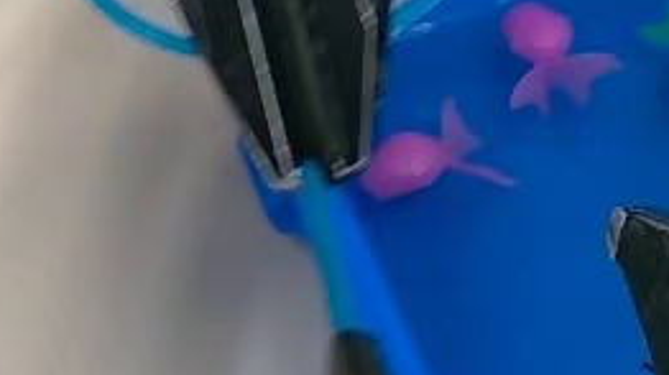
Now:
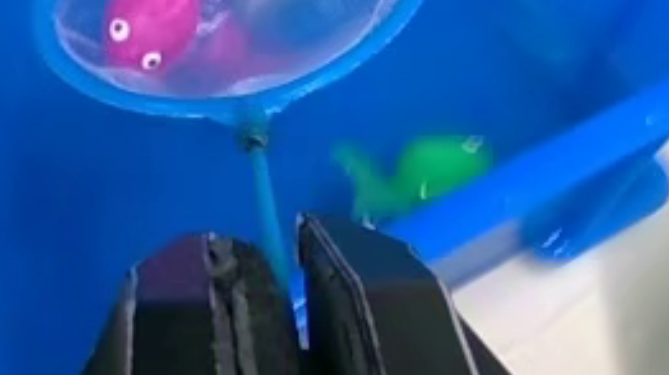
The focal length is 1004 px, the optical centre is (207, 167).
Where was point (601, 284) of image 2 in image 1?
out of view
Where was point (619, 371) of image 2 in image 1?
out of view
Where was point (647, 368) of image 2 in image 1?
out of view
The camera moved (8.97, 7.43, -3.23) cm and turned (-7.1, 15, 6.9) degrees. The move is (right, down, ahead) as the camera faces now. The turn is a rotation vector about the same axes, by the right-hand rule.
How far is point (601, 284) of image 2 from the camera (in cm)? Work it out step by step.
Same point in image 1: out of view, so can't triangulate
Depth: about 25.2 cm
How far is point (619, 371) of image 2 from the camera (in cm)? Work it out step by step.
Same point in image 1: out of view, so can't triangulate
Depth: about 24.1 cm
